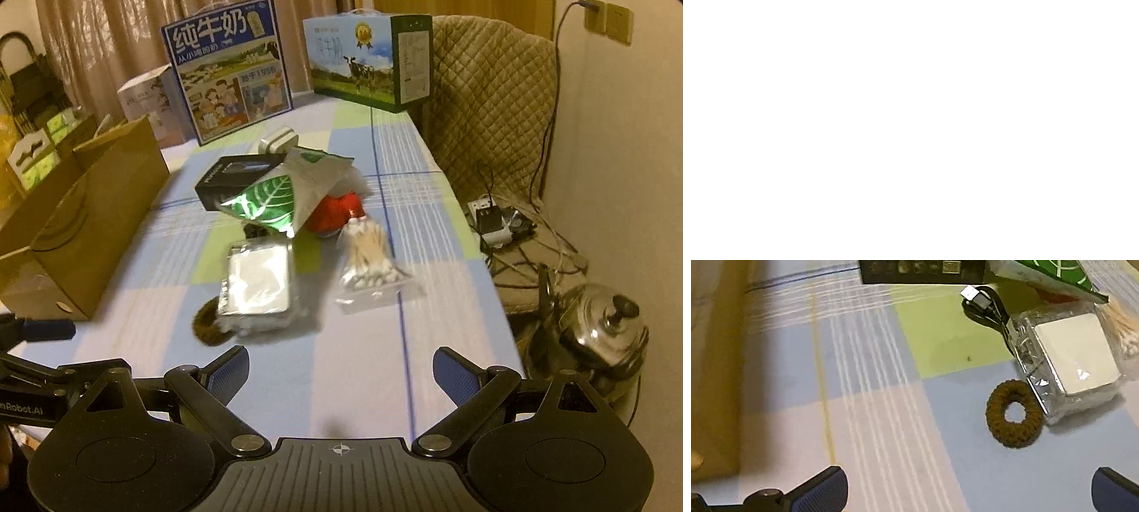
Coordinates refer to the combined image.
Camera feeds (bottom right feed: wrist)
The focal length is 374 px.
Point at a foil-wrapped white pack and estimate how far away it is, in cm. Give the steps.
Pixel: (1073, 358)
Opposite edges: (1051, 305), (1087, 408)
Size in the image = sqrt((1087 - 1051)^2 + (408 - 305)^2) = 109 px
True size ≈ 8.0 cm
Depth = focal length * true size / size in the image = 374 * 8.0 / 109 = 27.4 cm
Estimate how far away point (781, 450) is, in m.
0.230
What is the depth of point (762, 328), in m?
0.306
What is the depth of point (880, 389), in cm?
27.6
